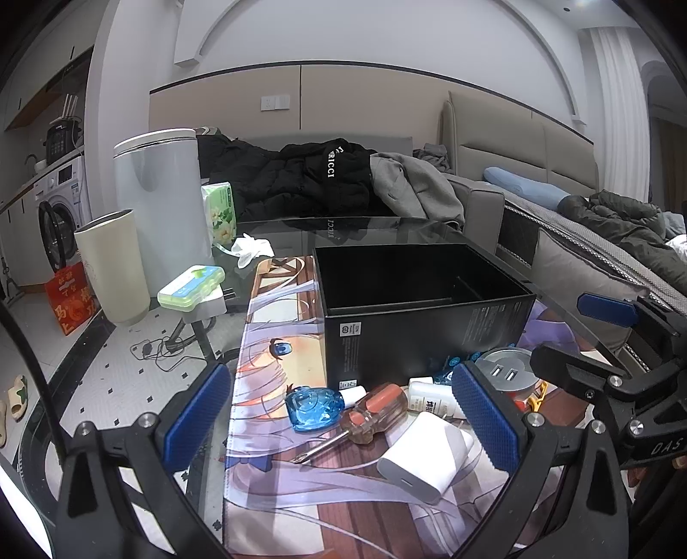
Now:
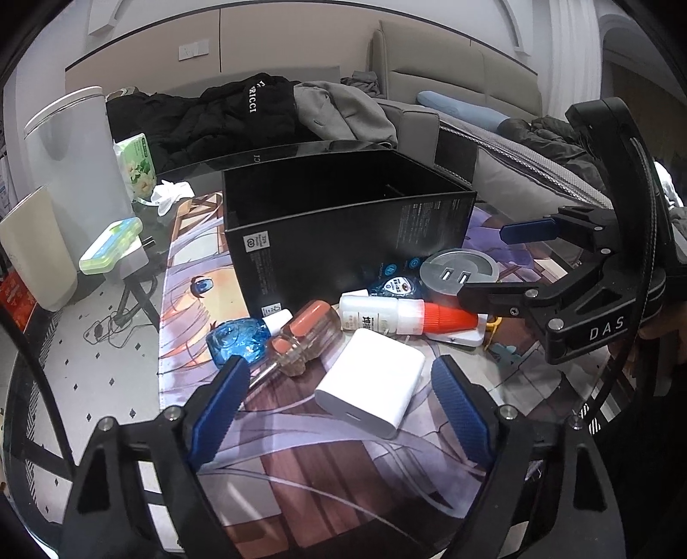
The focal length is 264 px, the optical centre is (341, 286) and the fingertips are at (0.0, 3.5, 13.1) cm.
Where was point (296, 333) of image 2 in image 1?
[371, 409]
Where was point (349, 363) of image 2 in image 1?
[412, 440]
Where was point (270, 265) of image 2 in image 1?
[357, 350]
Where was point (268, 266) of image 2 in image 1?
[355, 350]
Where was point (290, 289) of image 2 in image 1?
[365, 368]
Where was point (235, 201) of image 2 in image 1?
[325, 282]
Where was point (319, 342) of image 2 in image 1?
[387, 419]
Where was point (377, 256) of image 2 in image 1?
[445, 350]
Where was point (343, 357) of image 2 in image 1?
[407, 434]
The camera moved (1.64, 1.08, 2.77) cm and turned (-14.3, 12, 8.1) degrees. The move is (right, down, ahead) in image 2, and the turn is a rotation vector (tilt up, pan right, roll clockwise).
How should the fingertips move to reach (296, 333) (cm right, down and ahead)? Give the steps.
Match in image 1: (371, 409)
Lens distortion: too large to triangulate
Estimated depth ≈ 13.5 cm
Right of the camera = (x - centre x) × depth / focal length = (296 - 341) × 13.5 / 264 = -2.3 cm
Down from the camera = (y - centre y) × depth / focal length = (333 - 286) × 13.5 / 264 = 2.4 cm
Offset = (right, down, depth) - fingertips = (-2.3, 2.4, 13.5) - (0.0, 3.5, 13.1) = (-2.3, -1.1, 0.4) cm
Would closing now pinch that exact spot? maybe
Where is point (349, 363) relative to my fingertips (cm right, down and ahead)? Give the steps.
Match in image 1: (412, 440)
Lens distortion: too large to triangulate
Estimated depth ≈ 12.1 cm
Right of the camera ≈ 0.4 cm
Down from the camera ≈ 3.7 cm
Offset = (right, down, depth) - fingertips = (0.4, 3.7, 12.1) - (0.0, 3.5, 13.1) = (0.4, 0.2, -1.0) cm
Would closing now pinch that exact spot? yes
